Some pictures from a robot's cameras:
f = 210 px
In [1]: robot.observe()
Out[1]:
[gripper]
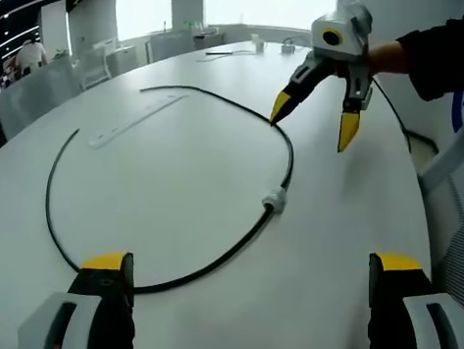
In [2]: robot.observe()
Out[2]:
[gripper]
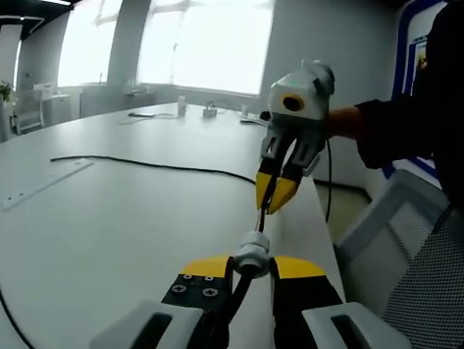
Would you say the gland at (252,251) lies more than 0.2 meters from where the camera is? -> no
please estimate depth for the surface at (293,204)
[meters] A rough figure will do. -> 0.42 meters
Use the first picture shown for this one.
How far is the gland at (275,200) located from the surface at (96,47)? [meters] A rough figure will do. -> 3.45 meters
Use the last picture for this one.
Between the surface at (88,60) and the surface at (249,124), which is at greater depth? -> the surface at (88,60)
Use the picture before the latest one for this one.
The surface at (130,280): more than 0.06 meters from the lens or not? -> yes
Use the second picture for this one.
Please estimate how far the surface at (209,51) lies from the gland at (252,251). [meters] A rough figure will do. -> 2.61 meters
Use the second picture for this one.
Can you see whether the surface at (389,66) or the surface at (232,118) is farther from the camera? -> the surface at (389,66)
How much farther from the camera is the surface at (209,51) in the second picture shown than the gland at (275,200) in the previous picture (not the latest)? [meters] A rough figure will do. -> 1.98 meters
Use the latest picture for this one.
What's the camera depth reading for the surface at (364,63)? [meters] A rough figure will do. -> 1.76 meters
